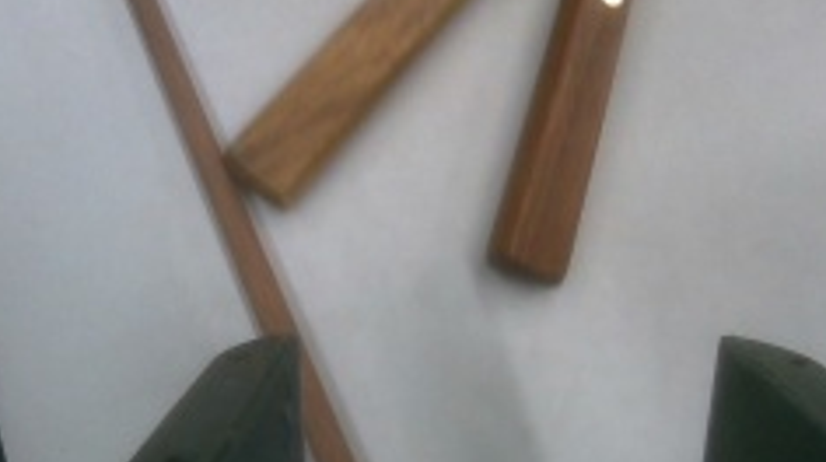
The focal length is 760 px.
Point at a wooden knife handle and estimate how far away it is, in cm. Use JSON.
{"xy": [533, 239], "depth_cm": 14.5}
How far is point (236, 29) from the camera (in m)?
0.157
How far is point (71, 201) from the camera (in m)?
0.150
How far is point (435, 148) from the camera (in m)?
0.158
